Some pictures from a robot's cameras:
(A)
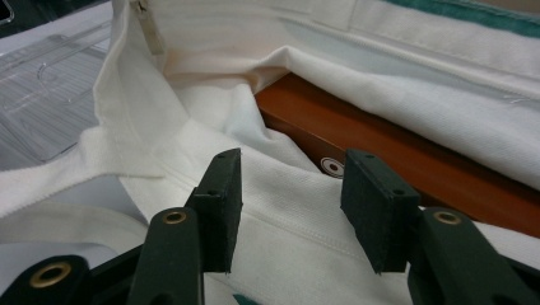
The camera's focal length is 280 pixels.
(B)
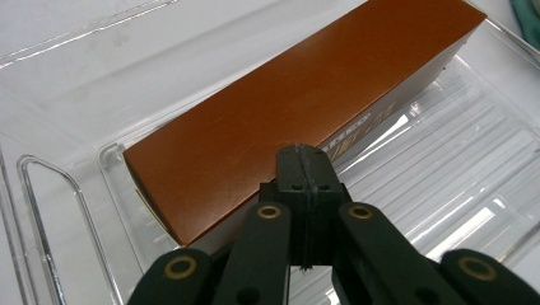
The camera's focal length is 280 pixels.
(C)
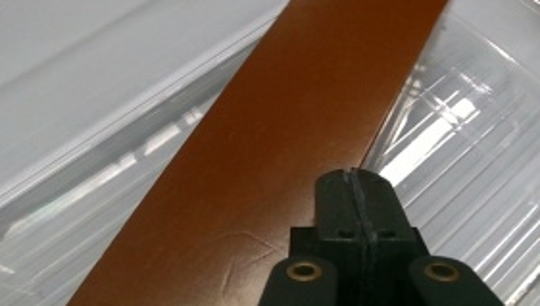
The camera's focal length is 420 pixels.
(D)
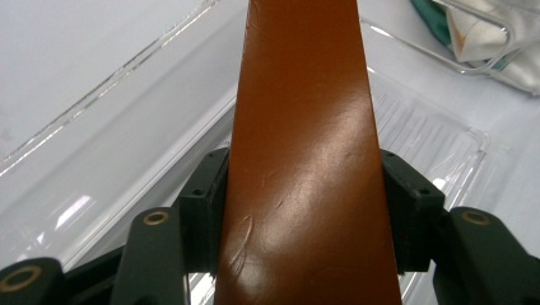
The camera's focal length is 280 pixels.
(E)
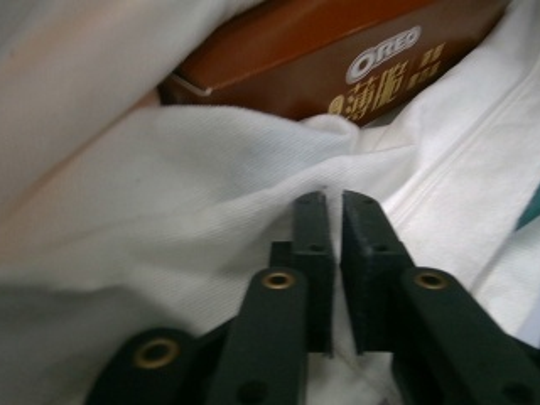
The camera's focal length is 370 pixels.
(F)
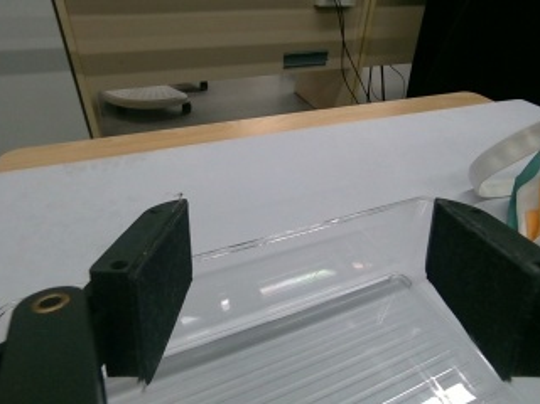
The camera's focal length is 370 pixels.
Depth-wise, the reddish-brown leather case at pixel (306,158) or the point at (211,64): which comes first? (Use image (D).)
the reddish-brown leather case at pixel (306,158)
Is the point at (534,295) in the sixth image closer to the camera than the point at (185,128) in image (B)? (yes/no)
yes
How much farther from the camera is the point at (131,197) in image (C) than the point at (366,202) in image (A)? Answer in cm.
9.8cm
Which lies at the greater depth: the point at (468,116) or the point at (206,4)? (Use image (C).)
the point at (206,4)
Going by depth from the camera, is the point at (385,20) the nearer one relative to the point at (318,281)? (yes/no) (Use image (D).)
no
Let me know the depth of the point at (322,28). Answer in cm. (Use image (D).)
10.5cm
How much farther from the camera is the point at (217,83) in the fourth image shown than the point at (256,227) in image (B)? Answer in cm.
13.4cm
